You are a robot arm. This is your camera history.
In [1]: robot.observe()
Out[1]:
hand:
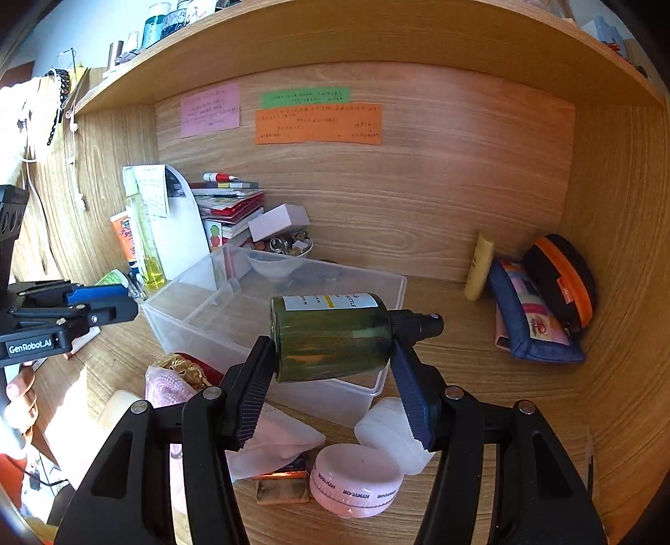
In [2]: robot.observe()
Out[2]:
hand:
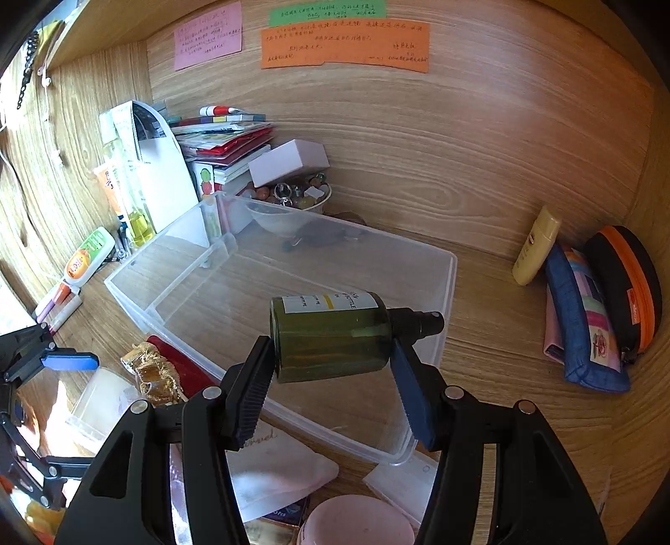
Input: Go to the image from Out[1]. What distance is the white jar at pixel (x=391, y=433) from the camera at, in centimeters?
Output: The camera sees the white jar at pixel (x=391, y=433) at a depth of 14.8 cm.
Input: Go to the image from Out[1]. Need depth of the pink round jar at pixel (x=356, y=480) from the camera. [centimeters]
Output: The pink round jar at pixel (x=356, y=480) sits 11.9 cm from the camera.
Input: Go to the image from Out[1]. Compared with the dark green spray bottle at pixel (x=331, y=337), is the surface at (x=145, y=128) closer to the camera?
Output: nope
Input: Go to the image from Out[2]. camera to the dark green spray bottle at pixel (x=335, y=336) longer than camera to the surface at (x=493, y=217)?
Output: nope
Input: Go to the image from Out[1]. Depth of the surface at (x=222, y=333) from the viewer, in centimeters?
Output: The camera sees the surface at (x=222, y=333) at a depth of 30.7 cm.
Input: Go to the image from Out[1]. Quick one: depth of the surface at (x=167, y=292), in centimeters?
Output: Looking through the camera, the surface at (x=167, y=292) is about 25.7 cm away.
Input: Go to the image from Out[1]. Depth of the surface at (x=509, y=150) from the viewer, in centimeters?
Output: The surface at (x=509, y=150) is at a depth of 27.6 cm.
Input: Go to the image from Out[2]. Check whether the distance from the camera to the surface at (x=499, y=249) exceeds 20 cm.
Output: yep
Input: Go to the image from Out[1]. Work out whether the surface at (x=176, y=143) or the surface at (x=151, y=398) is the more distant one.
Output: Of the surface at (x=176, y=143) and the surface at (x=151, y=398), the camera is farther from the surface at (x=176, y=143).
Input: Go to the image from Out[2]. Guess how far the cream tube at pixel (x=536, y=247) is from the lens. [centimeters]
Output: The estimated depth of the cream tube at pixel (x=536, y=247) from the camera is 22.5 cm.
